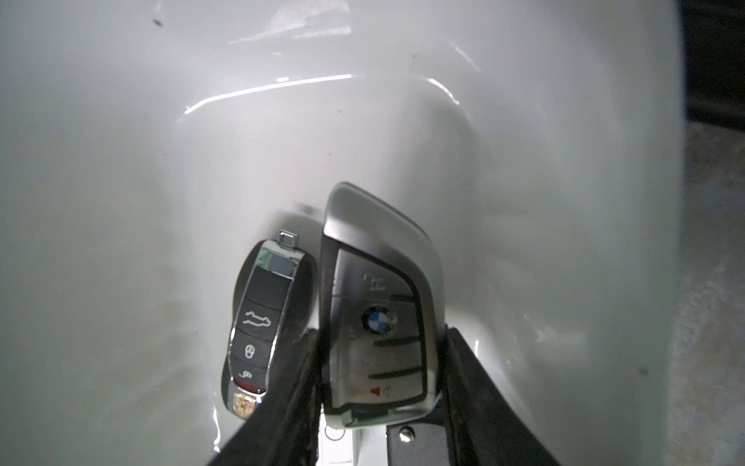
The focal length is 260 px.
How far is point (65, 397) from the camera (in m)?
0.129
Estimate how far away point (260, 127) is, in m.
0.106
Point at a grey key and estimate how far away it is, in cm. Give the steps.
Pixel: (363, 279)
Edge pixels: (334, 272), (402, 278)
Apparent span = sqrt((402 - 334)**2 + (278 - 272)**2) = 68 px
Real span ~ 2.1 cm
Distance from the camera = focal length * real span / apparent span = 260 * 2.1 / 68 = 8.0 cm
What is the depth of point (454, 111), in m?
0.098
